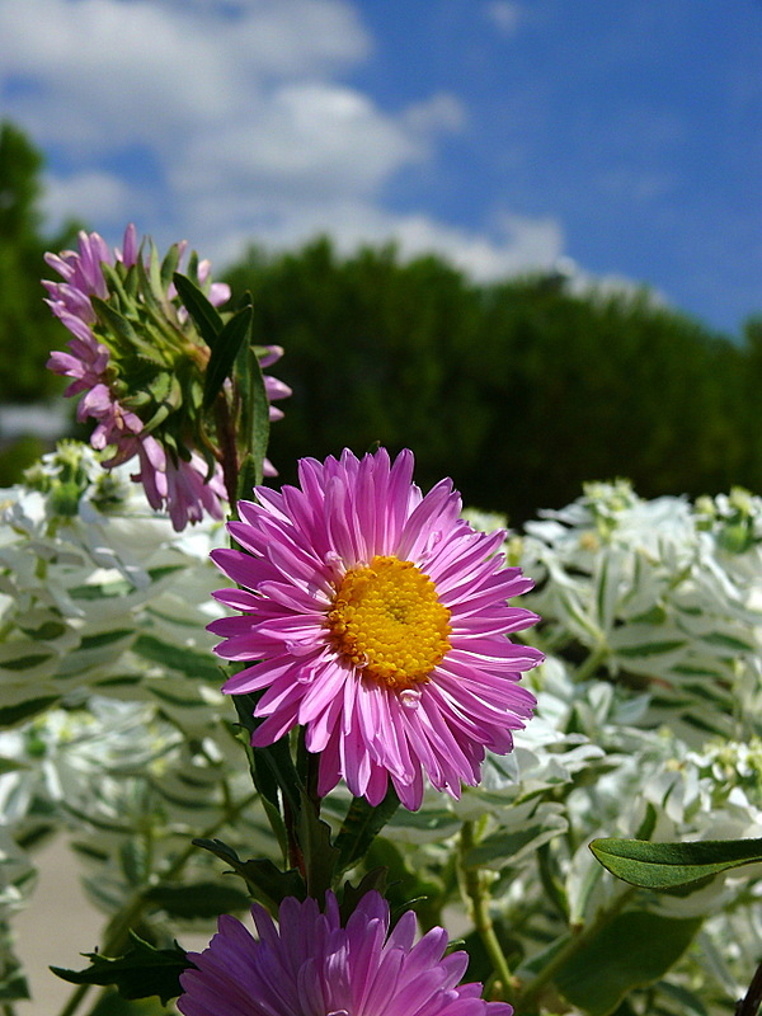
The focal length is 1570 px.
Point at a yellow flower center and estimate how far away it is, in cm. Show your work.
Location: (390, 622)
Opposite edges: (361, 568), (423, 682)
Size in the image = √((423 - 361)² + (682 - 568)²) = 130 px
Real size ≈ 2.7 cm
Depth = focal length · real size / size in the image = 1570 · 2.7 / 130 = 32.6 cm
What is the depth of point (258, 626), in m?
0.30
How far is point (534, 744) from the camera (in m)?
0.42
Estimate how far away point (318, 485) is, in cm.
31.8
